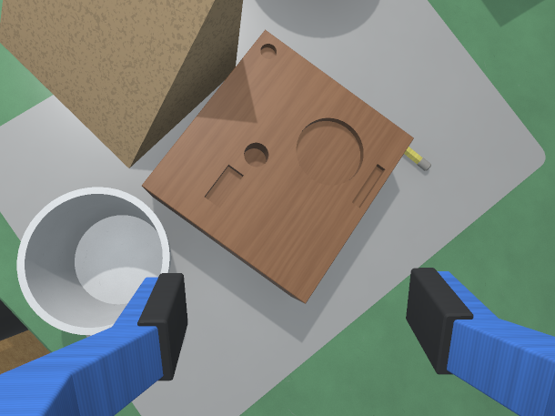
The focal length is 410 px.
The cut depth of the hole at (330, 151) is 0.3 in.
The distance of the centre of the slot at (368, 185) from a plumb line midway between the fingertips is 4.3 in.
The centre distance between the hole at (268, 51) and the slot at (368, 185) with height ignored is 5.0 in.
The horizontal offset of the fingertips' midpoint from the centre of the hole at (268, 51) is 6.6 in.
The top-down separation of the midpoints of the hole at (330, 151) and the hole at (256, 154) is 2.2 in.
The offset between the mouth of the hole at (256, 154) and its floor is 0.7 in.
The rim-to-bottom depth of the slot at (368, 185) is 0.2 in.
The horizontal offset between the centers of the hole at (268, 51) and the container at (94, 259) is 7.6 in.
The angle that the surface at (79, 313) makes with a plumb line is 5°.
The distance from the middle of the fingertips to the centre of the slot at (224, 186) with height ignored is 2.6 in.
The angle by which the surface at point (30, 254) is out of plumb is 4°.
